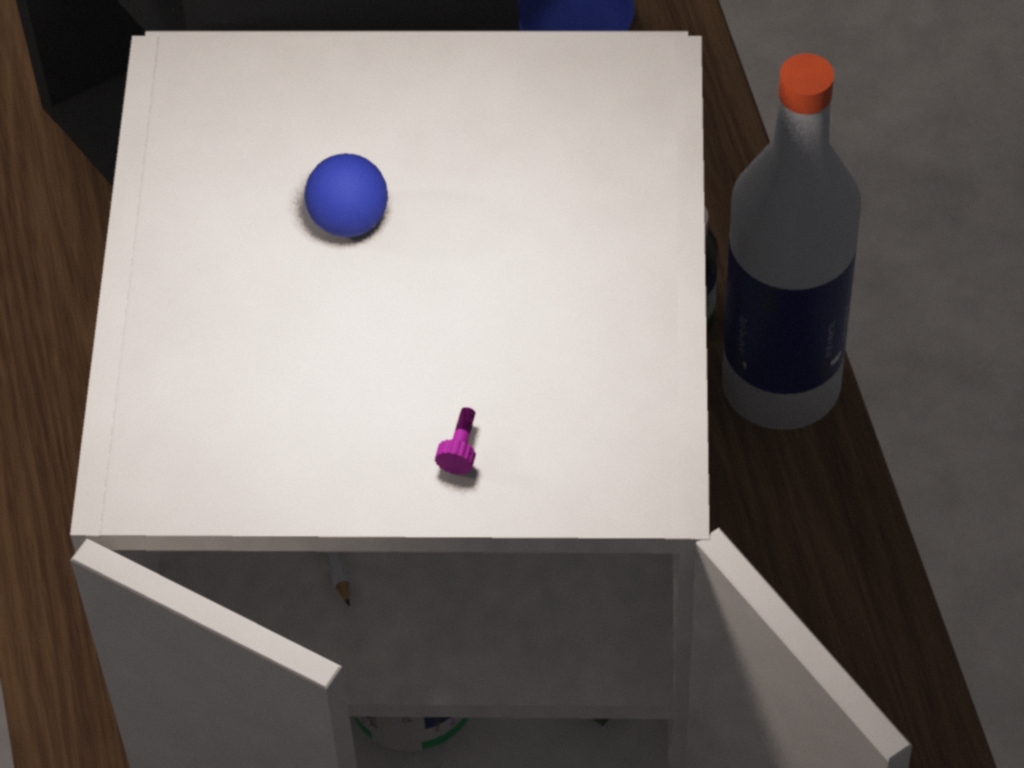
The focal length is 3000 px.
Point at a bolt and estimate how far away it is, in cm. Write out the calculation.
Location: (457, 447)
Opposite edges: (450, 472), (469, 407)
Size in the image = √((469 - 450)² + (472 - 407)²) = 68 px
Real size ≈ 3.4 cm
Distance = focal length · real size / size in the image = 3000 · 3.4 / 68 = 150.0 cm
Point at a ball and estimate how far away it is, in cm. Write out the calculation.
Location: (346, 195)
Opposite edges: (304, 195), (387, 195)
Size in the image = 387 - 304 = 83 px
Real size ≈ 4.2 cm
Distance = focal length · real size / size in the image = 3000 · 4.2 / 83 = 151.8 cm
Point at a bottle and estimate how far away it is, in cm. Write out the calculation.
Location: (791, 262)
Opposite edges: (729, 238), (856, 245)
Size in the image = √((856 - 729)² + (245 - 238)²) = 127 px
Real size ≈ 7.4 cm
Distance = focal length · real size / size in the image = 3000 · 7.4 / 127 = 174.8 cm
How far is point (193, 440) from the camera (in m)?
1.478
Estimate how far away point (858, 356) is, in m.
3.006
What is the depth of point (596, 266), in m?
1.531
